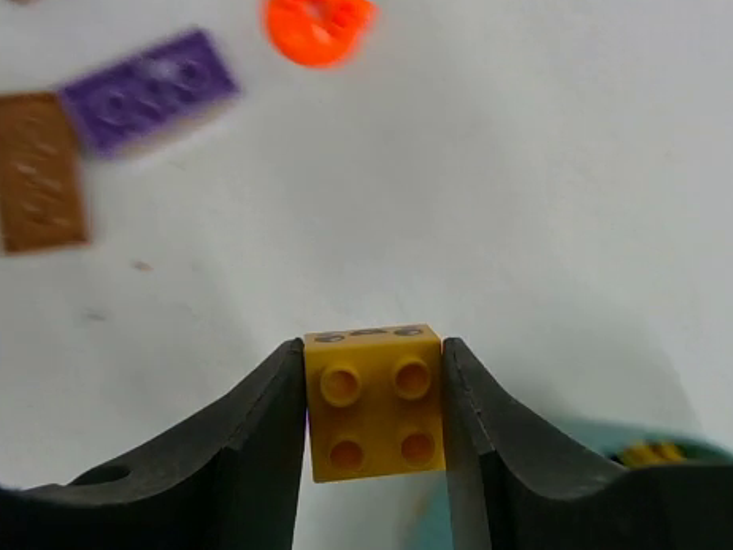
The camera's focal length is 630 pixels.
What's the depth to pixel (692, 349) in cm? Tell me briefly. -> Estimated at 33.7 cm.
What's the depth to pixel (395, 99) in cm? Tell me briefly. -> Estimated at 30.5 cm.
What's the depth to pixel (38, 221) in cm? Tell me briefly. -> Estimated at 25.0 cm.
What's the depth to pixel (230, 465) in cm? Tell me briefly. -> Estimated at 8.0 cm.
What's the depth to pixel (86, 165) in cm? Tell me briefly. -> Estimated at 26.5 cm.
